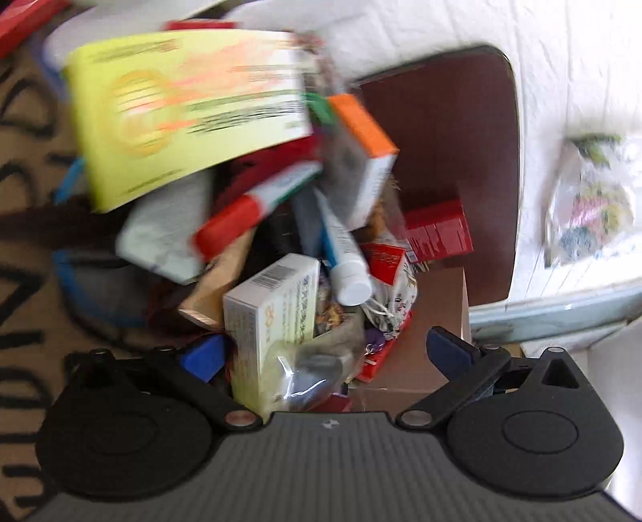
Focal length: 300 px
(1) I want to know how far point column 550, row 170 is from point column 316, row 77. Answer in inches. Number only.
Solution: 19.6
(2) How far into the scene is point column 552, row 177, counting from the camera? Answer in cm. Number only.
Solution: 43.2
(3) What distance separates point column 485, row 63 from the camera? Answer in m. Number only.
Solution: 0.246
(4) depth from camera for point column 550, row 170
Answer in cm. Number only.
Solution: 42.2
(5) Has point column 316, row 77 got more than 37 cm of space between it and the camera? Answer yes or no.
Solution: no
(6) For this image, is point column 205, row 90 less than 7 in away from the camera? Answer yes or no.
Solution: yes
